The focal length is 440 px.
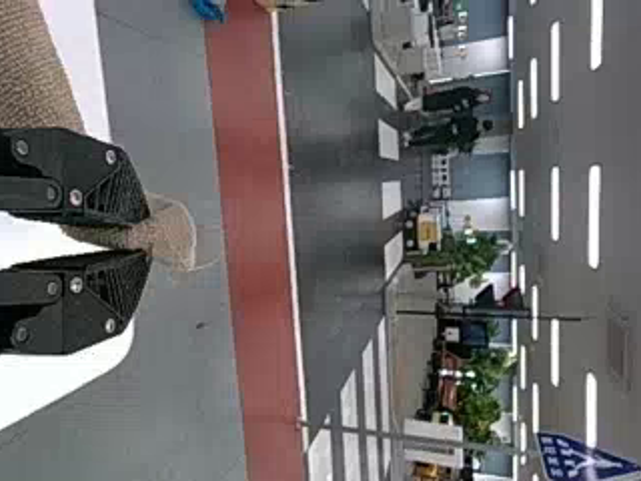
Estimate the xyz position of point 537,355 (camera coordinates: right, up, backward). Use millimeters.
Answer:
(4837, -2572, -9919)

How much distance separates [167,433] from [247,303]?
34.01 inches

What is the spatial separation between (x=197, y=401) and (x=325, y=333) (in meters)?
1.962

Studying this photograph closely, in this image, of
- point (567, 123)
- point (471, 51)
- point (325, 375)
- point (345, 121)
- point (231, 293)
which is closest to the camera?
point (231, 293)

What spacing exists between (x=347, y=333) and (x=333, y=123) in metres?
2.116

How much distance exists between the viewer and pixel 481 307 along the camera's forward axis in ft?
20.554

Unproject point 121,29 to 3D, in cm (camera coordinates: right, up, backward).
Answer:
(-73.1, 77.5, -154.4)

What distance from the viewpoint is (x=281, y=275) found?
292.6 centimetres

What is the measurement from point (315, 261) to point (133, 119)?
2.213m

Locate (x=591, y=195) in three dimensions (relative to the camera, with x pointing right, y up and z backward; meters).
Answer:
(3.388, 0.566, -5.577)

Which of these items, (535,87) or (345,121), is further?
(535,87)

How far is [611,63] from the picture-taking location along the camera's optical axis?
4855mm

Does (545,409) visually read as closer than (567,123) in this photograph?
No

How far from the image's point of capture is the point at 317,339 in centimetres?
358.4

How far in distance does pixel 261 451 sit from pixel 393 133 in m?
6.283

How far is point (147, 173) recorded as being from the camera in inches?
65.18

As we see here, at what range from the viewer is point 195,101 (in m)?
1.984

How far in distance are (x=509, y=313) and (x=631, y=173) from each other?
7.880ft

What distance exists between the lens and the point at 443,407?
10.482 metres

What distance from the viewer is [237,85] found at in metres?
2.398

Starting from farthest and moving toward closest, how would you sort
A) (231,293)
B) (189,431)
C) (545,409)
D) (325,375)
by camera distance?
(545,409) → (325,375) → (231,293) → (189,431)

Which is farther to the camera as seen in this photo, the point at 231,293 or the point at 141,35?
the point at 231,293

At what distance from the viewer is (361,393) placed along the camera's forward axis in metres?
4.706
